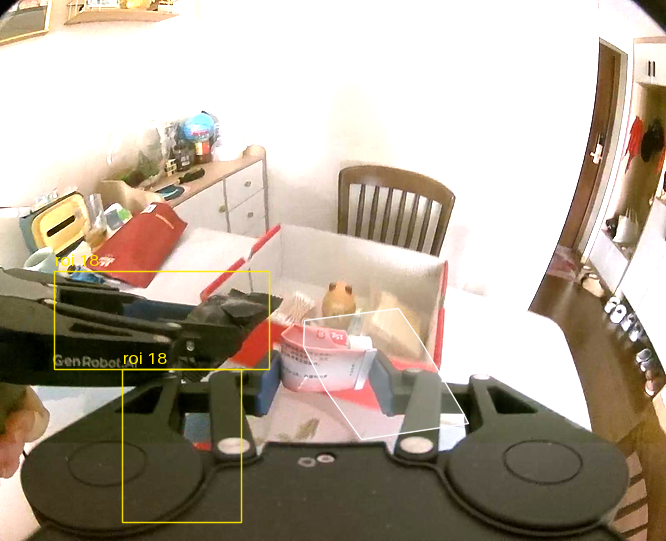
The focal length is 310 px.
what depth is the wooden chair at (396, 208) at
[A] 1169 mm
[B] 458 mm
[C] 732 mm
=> [A] 1169 mm
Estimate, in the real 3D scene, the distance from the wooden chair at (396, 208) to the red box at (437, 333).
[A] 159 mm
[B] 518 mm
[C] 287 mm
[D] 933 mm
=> [D] 933 mm
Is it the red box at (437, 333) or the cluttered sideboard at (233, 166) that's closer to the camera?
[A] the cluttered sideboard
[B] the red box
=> [B] the red box
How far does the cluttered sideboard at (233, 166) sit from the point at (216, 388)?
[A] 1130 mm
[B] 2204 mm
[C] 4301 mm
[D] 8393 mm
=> [A] 1130 mm
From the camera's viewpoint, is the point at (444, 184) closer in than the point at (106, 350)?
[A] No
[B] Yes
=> [A] No
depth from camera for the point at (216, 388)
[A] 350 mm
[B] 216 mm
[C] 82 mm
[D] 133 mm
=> [C] 82 mm
